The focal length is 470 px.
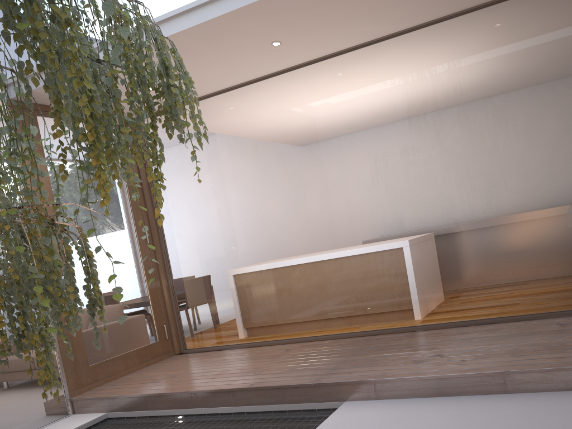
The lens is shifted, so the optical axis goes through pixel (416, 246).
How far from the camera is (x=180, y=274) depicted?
482 cm

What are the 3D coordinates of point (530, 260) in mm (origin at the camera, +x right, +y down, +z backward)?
(884, 108, -3675)

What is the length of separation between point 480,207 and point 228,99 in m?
2.62

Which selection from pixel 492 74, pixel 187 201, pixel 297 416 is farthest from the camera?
pixel 187 201

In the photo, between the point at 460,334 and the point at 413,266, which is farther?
the point at 413,266

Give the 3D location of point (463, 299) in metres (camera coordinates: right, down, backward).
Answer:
(0.39, 0.44, -3.88)

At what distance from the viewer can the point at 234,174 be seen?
14.7 feet

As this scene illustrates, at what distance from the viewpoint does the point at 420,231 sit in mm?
3939

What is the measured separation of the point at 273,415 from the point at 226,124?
9.10 ft

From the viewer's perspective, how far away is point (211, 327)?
4763 millimetres

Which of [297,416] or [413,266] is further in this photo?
[413,266]

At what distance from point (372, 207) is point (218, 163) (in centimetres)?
167

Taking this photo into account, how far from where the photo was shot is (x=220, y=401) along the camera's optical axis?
132 inches

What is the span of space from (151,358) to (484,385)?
355 cm

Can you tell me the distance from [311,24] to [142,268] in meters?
2.94

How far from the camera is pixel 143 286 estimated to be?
4649 millimetres

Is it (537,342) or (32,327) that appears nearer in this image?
(32,327)

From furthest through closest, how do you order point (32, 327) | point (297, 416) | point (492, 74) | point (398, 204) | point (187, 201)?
1. point (187, 201)
2. point (398, 204)
3. point (492, 74)
4. point (297, 416)
5. point (32, 327)

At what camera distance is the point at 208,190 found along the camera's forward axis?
15.1ft

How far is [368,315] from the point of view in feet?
13.7

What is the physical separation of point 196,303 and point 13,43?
8.71ft

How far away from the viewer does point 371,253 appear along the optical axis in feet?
13.5

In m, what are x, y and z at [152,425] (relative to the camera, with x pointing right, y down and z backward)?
(-1.90, 1.30, -3.40)
